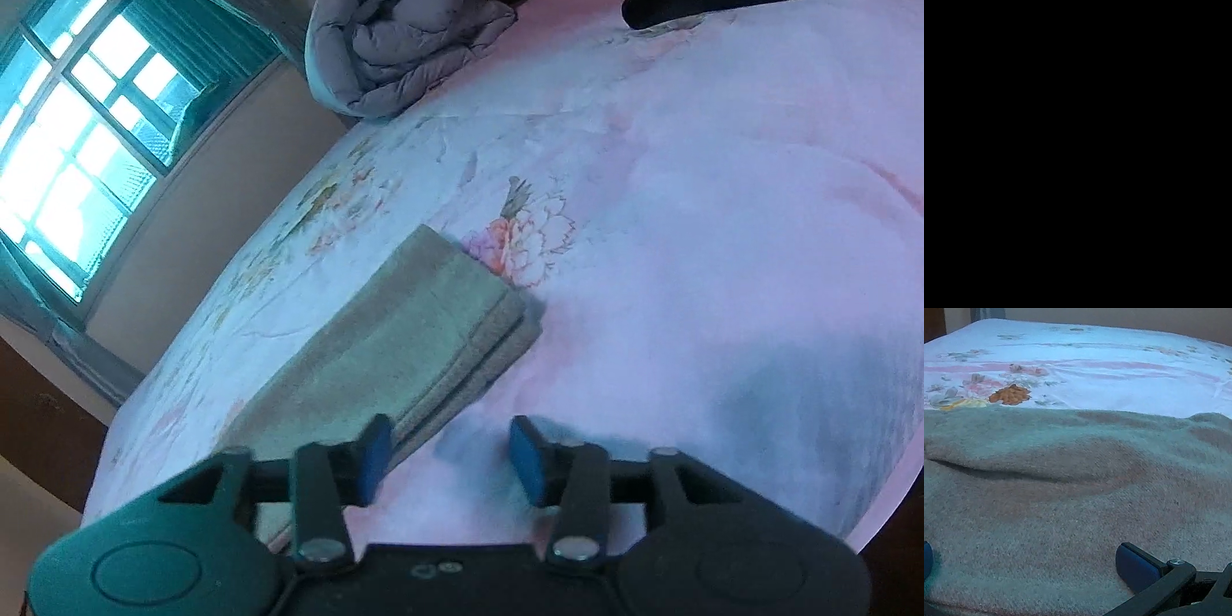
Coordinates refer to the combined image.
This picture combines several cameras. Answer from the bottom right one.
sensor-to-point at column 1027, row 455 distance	0.196 m
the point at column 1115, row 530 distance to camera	0.157 m
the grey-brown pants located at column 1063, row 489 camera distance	0.180 m
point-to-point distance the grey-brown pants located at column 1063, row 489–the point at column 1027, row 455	0.038 m
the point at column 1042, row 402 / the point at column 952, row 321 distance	1.666 m
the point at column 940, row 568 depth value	0.123 m
